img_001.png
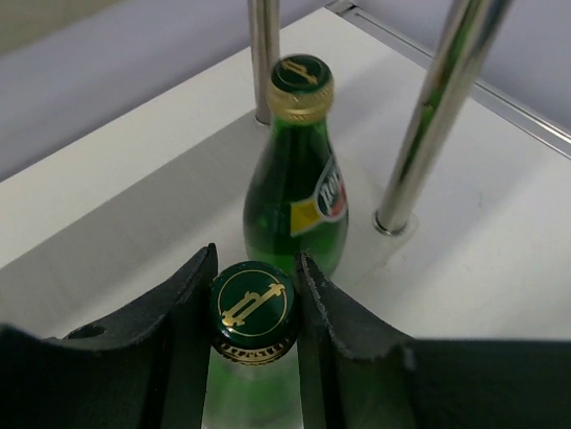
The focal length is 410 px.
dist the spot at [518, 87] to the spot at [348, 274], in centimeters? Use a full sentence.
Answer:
The estimated distance from the spot at [348, 274] to the spot at [518, 87] is 40.0 cm.
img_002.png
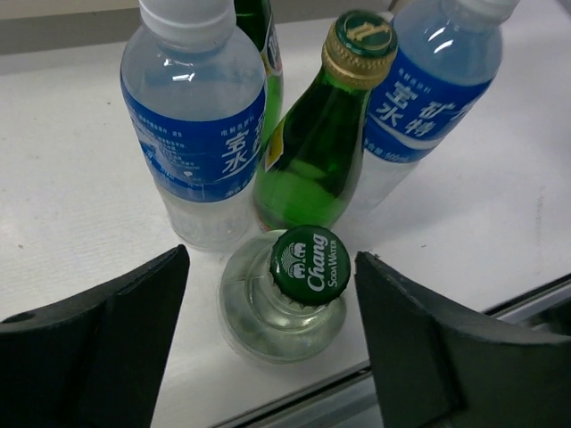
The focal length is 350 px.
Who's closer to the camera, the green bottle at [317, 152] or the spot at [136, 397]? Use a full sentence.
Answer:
Of the green bottle at [317, 152] and the spot at [136, 397], the lower depth value goes to the spot at [136, 397].
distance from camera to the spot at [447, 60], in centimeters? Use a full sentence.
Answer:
The depth at the spot at [447, 60] is 16.0 cm.
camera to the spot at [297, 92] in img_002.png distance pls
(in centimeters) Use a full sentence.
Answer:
The spot at [297, 92] in img_002.png is at a depth of 35.3 cm.
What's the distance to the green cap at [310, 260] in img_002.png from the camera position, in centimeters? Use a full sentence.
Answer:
From the lens, the green cap at [310, 260] in img_002.png is about 11.3 cm away.
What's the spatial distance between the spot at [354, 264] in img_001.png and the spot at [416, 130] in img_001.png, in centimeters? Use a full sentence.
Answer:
In the real scene, the spot at [354, 264] in img_001.png and the spot at [416, 130] in img_001.png are separated by 12.2 cm, point to point.
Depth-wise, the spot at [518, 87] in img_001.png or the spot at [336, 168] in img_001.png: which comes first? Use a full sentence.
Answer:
Checking the spot at [518, 87] in img_001.png against the spot at [336, 168] in img_001.png, the one with less depth is the spot at [336, 168] in img_001.png.
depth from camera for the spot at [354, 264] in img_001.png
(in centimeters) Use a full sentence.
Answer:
From the lens, the spot at [354, 264] in img_001.png is about 32.2 cm away.
